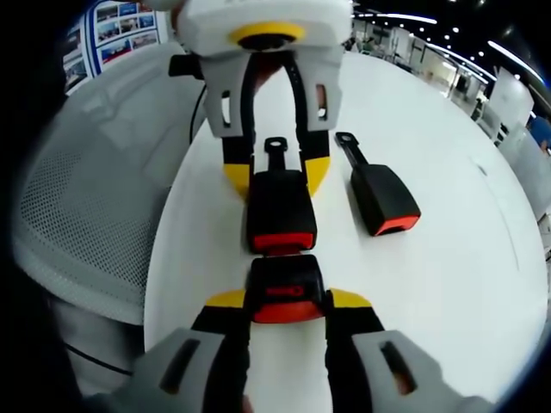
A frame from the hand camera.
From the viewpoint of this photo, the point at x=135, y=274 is 14 cm away.
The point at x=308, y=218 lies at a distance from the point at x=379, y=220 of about 6 cm.
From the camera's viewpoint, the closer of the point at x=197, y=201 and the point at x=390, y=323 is the point at x=390, y=323.
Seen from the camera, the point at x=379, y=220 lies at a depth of 13 cm.
